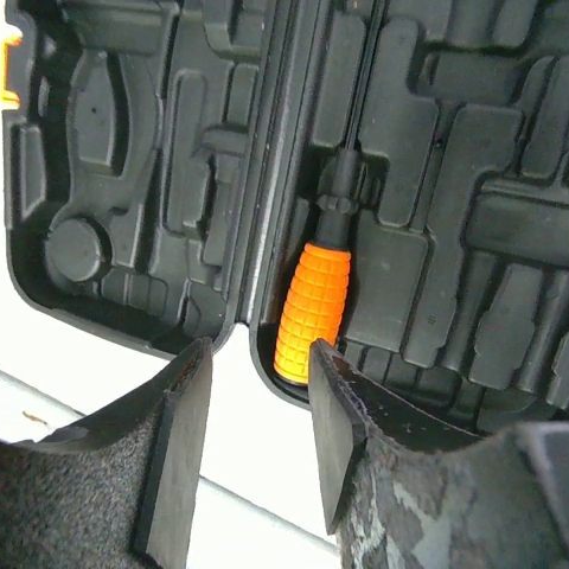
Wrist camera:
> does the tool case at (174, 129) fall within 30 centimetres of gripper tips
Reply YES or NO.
YES.
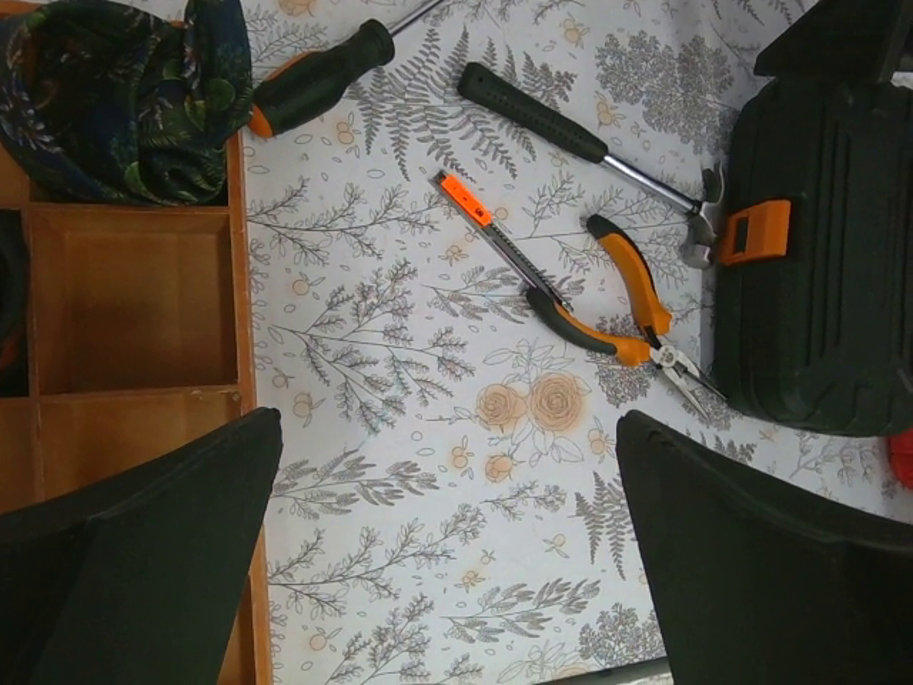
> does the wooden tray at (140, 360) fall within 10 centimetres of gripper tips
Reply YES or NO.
NO.
